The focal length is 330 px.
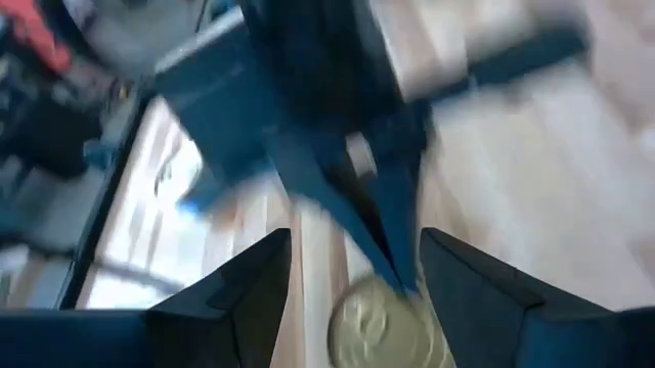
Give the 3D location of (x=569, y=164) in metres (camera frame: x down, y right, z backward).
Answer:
(-0.017, 0.175, -0.239)

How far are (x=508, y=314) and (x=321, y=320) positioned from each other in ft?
0.744

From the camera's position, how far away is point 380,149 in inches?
5.61

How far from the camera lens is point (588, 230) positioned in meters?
0.213

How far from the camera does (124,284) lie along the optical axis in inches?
16.60

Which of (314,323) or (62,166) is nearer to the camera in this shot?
(314,323)

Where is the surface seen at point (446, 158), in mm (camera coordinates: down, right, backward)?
(-25, 102, -290)

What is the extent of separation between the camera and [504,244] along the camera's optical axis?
23.3 centimetres

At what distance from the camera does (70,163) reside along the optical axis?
113.96 inches

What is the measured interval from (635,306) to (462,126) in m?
0.175

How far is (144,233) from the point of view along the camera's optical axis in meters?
0.457

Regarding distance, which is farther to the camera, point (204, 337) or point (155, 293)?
point (155, 293)

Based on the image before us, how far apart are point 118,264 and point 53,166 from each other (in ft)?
10.638

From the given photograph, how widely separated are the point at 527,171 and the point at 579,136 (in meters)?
0.045

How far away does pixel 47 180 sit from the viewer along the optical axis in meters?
3.213

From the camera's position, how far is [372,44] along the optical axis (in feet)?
0.450

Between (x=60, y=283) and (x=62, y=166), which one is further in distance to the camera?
(x=62, y=166)
